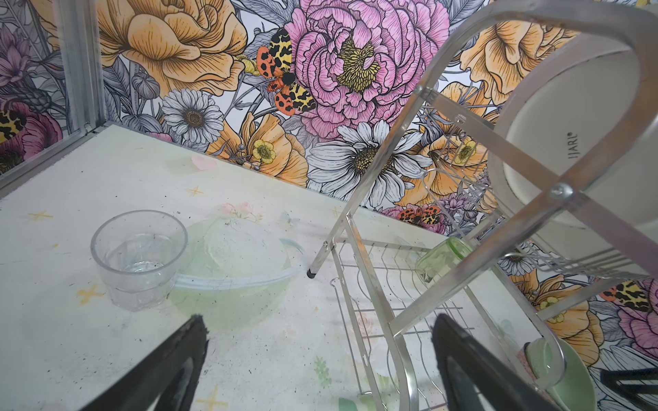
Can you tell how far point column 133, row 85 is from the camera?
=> 18.9 inches
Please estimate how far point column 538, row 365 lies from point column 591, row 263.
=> 14.5 inches
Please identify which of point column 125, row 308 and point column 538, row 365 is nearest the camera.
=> Point column 125, row 308
